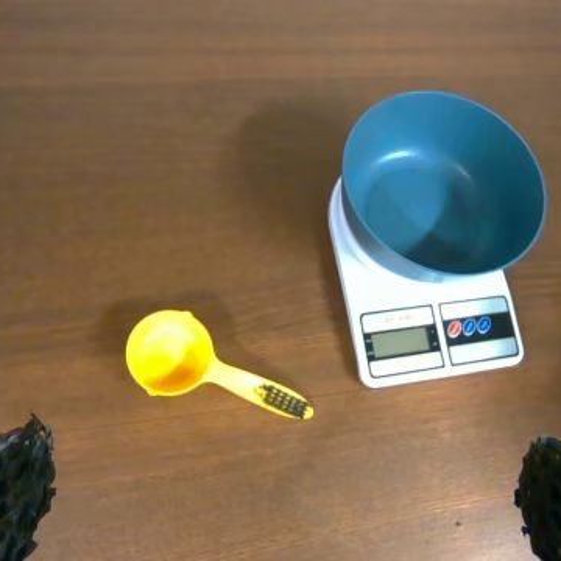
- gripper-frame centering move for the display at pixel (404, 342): 9.3 centimetres to the right, 16.6 centimetres down
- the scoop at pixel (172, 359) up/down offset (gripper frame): 16.4 centimetres down
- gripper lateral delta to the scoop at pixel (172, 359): 10.0 centimetres to the left
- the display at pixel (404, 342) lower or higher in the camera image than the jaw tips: higher
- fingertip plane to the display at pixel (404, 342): 29.8 centimetres
